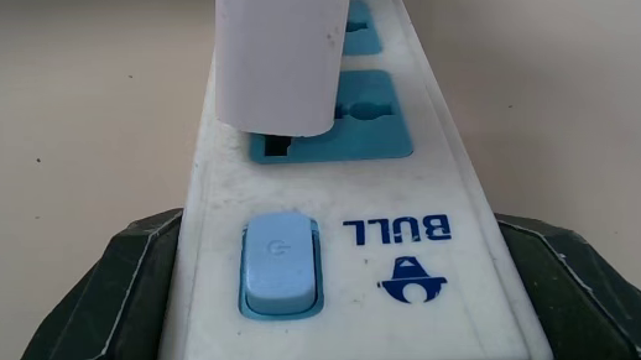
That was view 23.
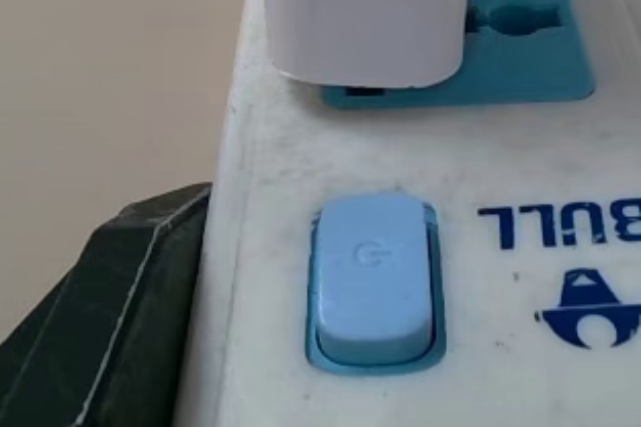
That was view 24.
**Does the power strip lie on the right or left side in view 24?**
Right

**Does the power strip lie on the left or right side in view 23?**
Right

